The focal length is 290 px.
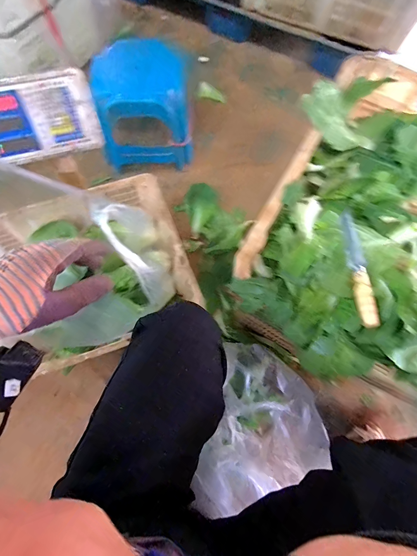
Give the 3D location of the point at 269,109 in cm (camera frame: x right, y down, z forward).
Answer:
(22.6, -62.7, 107.2)

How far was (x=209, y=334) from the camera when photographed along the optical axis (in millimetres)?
436

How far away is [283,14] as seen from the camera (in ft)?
3.416

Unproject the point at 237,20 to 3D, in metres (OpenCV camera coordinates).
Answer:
(0.116, -1.035, 1.157)

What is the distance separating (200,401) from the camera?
16.99 inches

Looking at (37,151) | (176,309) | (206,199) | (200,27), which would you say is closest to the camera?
(176,309)

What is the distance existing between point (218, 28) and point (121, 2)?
429 millimetres

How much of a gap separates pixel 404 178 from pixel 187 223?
0.560m

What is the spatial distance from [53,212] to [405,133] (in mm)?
798

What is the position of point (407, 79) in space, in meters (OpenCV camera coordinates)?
(0.487, -0.485, 0.703)

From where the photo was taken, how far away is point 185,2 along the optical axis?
1.250 m

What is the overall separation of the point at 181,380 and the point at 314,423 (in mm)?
391

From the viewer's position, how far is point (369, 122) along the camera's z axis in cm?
73.3

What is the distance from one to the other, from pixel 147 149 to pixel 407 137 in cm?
68.6

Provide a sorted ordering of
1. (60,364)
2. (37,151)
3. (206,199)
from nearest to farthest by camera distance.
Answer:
1. (60,364)
2. (37,151)
3. (206,199)

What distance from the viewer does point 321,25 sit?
101.1 cm

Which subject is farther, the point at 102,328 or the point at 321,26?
the point at 321,26

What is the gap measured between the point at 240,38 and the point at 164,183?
0.795 meters

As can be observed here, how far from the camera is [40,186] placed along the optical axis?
596mm

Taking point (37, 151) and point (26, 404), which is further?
point (26, 404)

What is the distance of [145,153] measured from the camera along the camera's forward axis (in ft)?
2.983

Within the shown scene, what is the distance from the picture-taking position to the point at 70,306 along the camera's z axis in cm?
27.7

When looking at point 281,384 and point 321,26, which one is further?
point 321,26
